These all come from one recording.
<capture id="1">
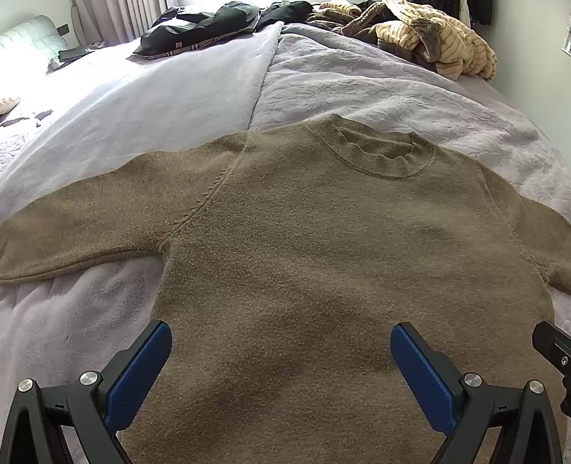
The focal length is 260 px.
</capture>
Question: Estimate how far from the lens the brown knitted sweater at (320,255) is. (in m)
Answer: 0.211 m

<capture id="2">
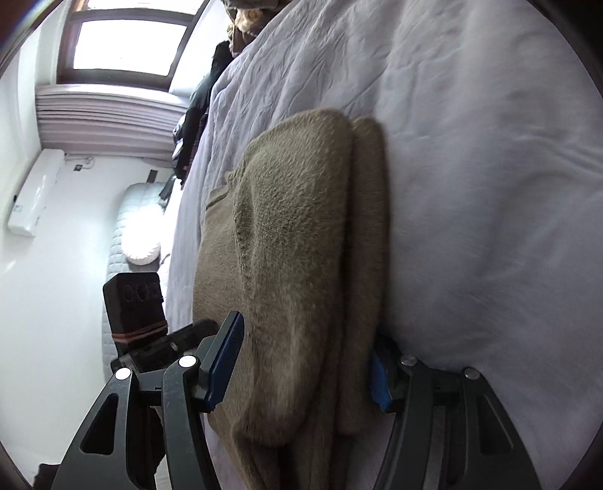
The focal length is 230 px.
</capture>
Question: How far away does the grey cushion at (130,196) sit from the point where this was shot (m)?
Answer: 1.536 m

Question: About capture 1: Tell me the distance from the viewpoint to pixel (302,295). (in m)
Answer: 0.192 m

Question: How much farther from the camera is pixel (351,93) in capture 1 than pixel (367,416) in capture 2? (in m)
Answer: 0.285 m

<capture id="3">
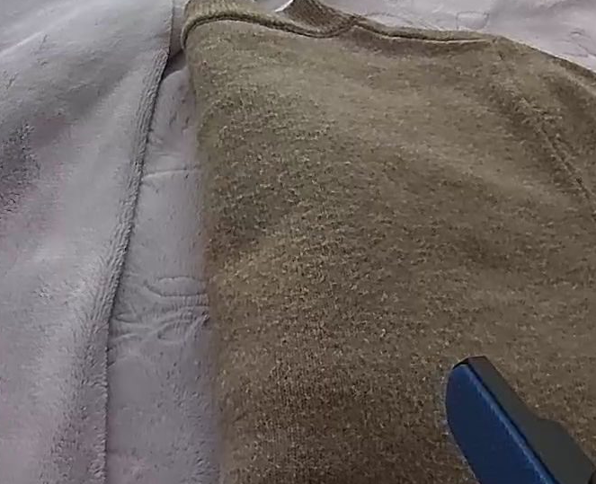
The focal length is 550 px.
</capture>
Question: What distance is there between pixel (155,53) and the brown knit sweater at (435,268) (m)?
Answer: 0.180 m

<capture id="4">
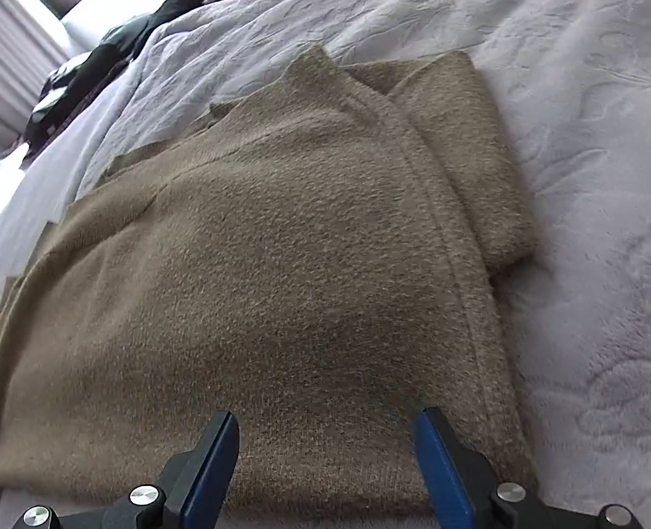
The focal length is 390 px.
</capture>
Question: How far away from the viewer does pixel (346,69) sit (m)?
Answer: 0.246 m

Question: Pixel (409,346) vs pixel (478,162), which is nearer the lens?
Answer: pixel (409,346)

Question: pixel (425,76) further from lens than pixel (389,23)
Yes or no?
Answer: no

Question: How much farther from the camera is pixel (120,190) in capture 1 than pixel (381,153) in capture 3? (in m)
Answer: 0.044 m

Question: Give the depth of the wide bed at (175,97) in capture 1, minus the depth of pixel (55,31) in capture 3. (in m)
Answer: 0.115 m

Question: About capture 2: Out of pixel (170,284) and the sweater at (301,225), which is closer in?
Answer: the sweater at (301,225)

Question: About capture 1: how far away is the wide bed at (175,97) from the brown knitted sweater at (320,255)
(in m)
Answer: 0.365 m

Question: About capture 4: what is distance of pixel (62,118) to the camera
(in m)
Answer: 0.658 m

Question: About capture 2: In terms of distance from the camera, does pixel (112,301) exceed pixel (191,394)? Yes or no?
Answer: yes

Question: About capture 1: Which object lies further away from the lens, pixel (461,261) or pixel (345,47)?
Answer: pixel (345,47)

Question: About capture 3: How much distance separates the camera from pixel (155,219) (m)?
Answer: 0.225 m

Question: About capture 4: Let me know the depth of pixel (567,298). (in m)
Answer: 0.108 m

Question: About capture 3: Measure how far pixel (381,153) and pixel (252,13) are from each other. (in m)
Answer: 0.116 m

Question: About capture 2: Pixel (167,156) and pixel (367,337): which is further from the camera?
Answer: pixel (167,156)

